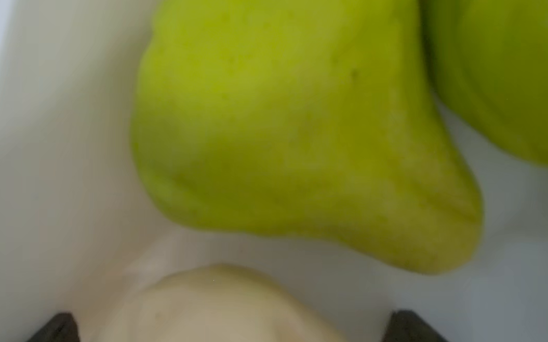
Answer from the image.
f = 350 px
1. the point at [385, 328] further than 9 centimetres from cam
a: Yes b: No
a
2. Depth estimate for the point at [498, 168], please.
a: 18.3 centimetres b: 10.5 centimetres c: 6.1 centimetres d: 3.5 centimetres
b
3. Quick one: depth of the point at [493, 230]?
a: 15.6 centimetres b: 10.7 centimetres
b
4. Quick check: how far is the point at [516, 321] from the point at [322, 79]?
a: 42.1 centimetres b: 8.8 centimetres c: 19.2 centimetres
b
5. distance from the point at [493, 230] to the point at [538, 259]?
1.1 centimetres
